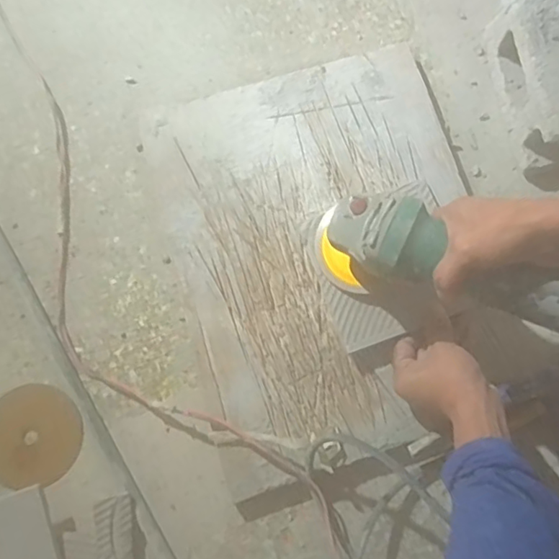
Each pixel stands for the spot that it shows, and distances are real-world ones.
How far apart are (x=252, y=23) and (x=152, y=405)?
0.470m

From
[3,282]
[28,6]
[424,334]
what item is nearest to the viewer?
[424,334]

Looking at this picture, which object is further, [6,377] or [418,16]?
[418,16]

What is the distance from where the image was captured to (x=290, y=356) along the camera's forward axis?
58.1 cm

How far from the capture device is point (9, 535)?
536 mm

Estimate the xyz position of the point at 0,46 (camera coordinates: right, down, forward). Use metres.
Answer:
(-0.350, -0.292, 0.681)

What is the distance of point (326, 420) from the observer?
1.867 ft

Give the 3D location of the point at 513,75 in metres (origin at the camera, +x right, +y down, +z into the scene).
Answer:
(0.271, -0.235, 0.621)

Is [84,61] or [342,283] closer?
[342,283]

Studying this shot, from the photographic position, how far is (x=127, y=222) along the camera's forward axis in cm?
63.5

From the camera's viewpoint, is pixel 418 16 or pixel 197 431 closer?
pixel 197 431

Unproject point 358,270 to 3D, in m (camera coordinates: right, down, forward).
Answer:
(0.081, -0.010, 0.565)

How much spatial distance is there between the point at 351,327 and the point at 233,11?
0.424 meters

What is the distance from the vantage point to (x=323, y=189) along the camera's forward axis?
611 millimetres

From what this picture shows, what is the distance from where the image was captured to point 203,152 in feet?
2.037

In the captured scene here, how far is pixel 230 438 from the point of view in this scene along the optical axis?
558 mm

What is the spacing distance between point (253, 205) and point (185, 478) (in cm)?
29.3

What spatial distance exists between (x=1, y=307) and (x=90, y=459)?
0.639ft

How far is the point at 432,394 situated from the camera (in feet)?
1.664

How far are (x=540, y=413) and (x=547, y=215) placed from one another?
0.266 metres

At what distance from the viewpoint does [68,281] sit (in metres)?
0.623

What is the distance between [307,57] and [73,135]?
0.299 metres

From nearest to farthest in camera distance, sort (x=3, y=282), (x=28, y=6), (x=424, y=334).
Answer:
(x=424, y=334)
(x=3, y=282)
(x=28, y=6)
